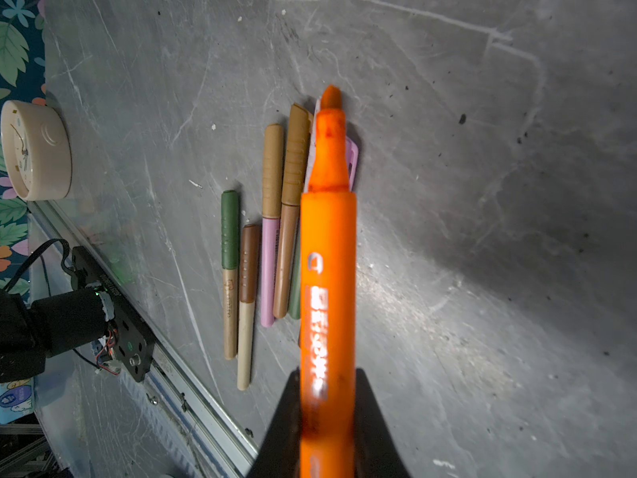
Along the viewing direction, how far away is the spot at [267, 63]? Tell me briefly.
Looks like 179mm.
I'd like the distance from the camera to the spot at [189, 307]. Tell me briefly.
About 274mm from the camera.
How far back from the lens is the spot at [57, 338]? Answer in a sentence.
I'd estimate 301mm.
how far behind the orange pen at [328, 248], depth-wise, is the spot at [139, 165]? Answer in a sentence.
Depth difference is 218mm.
